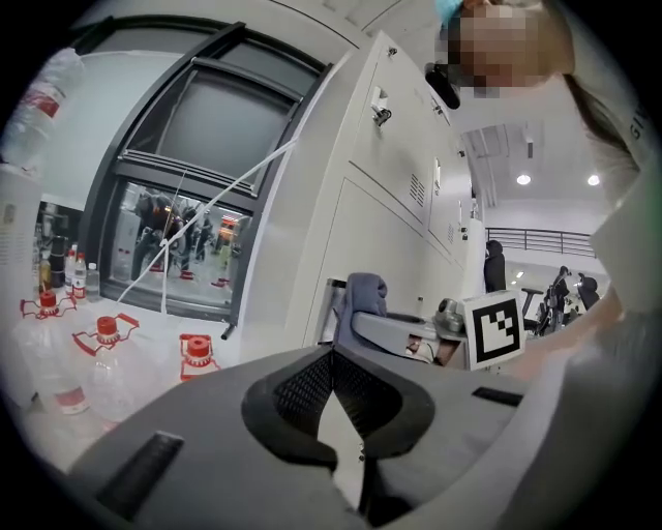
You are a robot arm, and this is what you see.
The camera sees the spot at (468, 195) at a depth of seventy-one centimetres.
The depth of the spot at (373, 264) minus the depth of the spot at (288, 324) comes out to eight centimetres.
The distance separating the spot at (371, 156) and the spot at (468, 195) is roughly ninety centimetres.
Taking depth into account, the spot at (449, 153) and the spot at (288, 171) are sixty-eight centimetres apart.
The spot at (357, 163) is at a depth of twenty-two centimetres.
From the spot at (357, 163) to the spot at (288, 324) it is twenty-six centimetres.
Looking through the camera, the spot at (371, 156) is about twenty-four centimetres away.
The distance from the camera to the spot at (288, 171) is forty-six centimetres.
